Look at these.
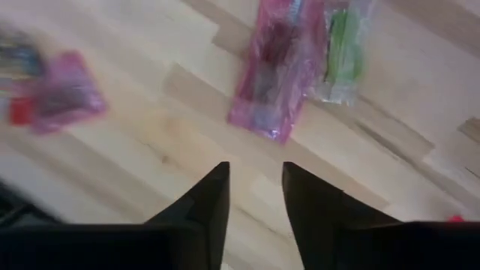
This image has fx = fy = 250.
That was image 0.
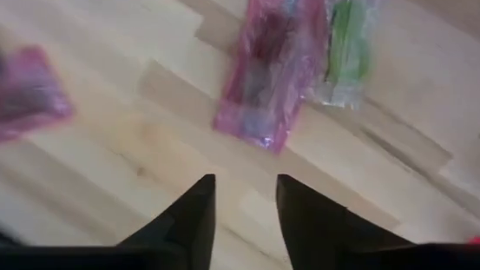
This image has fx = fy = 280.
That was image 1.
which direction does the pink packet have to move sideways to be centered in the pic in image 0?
Right
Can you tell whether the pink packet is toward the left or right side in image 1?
Left
